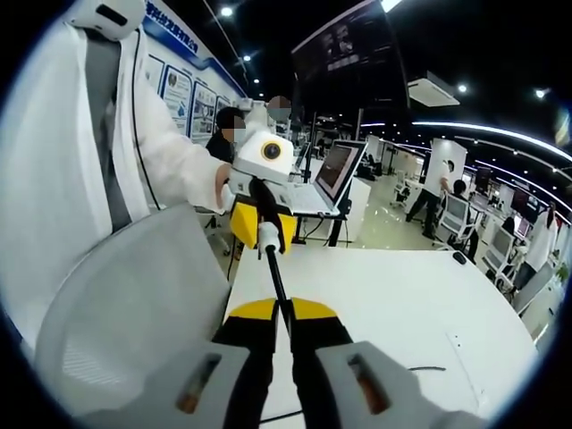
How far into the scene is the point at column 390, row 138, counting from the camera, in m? 4.628
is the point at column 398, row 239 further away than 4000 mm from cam No
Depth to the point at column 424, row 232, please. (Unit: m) 2.733
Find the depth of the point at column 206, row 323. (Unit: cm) 31.0
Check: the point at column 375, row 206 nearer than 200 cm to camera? No
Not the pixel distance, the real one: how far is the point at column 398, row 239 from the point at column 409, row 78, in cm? 245.8
